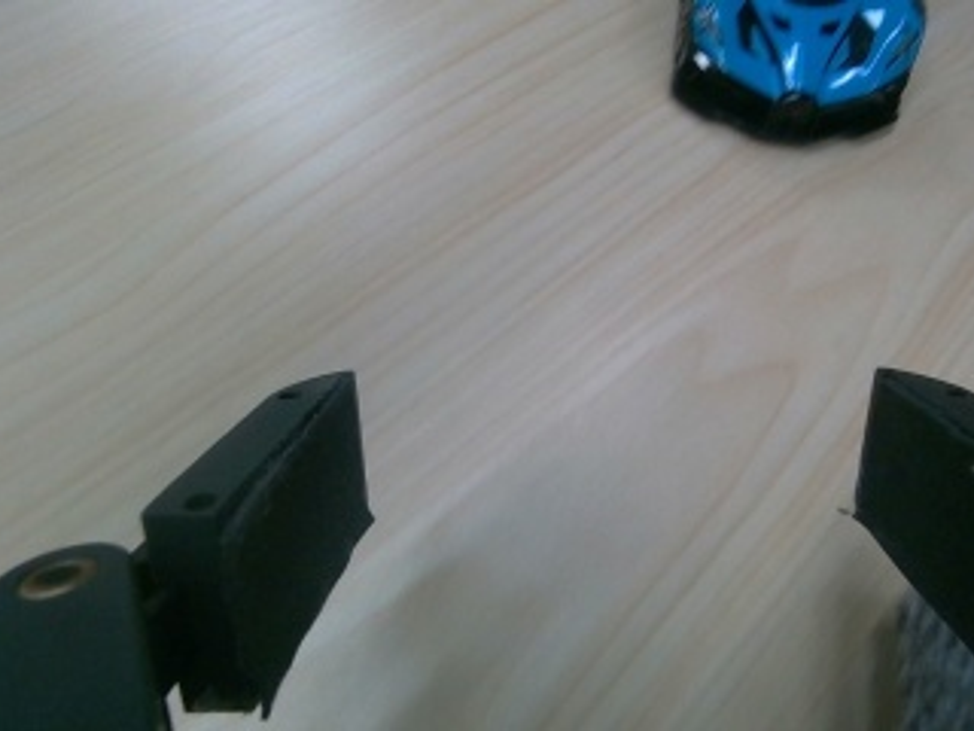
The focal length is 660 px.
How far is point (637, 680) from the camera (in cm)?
12.8
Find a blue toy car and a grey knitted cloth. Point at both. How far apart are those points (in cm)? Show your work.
Blue toy car: pixel (792, 68), depth ≈ 18.2 cm
Grey knitted cloth: pixel (954, 702), depth ≈ 10.9 cm
Difference across the image ≈ 13.8 cm
Depth difference = 18.2 - 10.9 = 7.3 cm
Total distance = √(difference across the image² + depth difference²) = √(13.8² + 7.3²) = 15.6 cm
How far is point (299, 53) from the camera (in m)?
0.201
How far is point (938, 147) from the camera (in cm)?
19.4
